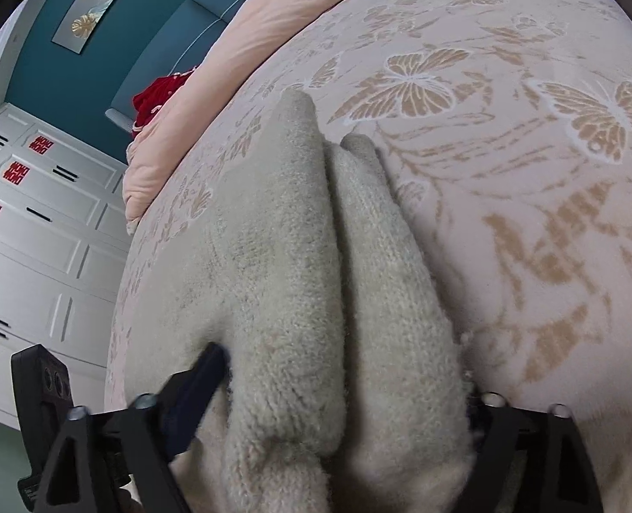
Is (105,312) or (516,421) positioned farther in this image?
(105,312)

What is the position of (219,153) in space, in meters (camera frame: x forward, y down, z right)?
(0.481, -0.205, -0.189)

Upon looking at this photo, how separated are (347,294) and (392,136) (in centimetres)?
13.3

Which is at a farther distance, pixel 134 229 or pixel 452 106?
pixel 134 229

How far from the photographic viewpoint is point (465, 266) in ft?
0.349

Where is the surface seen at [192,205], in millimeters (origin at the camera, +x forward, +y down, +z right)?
(447, -94, -221)

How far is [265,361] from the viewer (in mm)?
79

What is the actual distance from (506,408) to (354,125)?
0.222m

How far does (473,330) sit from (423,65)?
22.9 cm

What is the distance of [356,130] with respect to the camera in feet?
0.674

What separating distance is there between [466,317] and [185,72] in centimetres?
155.2

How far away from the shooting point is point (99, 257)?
1288 millimetres

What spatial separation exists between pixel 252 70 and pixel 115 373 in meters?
0.968

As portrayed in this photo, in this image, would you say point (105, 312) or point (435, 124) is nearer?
point (435, 124)

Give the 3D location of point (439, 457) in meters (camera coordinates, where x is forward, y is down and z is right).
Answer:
(0.060, 0.061, 0.038)

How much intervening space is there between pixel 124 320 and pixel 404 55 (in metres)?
0.780

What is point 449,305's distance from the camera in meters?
0.105

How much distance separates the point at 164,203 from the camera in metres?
0.689

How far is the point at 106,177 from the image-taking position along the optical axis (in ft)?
5.200

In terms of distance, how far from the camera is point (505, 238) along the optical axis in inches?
3.84

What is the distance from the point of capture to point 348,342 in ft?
0.292

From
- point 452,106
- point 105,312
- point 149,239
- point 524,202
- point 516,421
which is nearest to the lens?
point 516,421

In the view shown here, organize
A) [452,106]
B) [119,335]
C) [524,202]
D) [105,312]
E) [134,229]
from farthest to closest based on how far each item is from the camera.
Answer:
[105,312]
[134,229]
[119,335]
[452,106]
[524,202]
